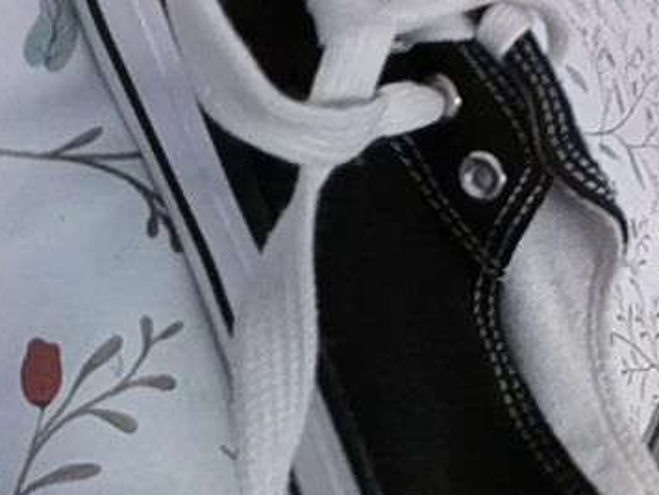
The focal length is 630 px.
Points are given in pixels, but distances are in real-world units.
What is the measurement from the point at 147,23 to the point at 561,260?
0.079 meters

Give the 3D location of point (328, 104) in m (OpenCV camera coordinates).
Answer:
(0.000, -0.020, 0.087)

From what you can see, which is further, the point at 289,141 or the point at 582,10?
the point at 582,10

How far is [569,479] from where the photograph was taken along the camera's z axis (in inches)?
3.62

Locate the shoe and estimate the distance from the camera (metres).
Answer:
[461, 405], 0.099 metres

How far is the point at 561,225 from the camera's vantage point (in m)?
0.100

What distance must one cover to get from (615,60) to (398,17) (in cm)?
30.9

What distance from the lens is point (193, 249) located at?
11.6cm

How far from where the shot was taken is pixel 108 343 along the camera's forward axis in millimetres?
105

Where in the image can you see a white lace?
(267, 423)

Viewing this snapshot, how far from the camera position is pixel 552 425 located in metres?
0.096

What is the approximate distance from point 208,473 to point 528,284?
67 millimetres

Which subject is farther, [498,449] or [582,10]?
[582,10]

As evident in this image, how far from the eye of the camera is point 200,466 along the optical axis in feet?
0.364

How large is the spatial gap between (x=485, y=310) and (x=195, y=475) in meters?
0.060

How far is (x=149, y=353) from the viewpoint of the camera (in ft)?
0.360

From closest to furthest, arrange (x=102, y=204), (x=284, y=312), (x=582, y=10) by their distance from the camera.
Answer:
(x=284, y=312)
(x=102, y=204)
(x=582, y=10)

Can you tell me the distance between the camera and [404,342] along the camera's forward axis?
0.098m

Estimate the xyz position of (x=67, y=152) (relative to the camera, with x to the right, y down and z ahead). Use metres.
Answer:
(-0.047, -0.018, 0.108)
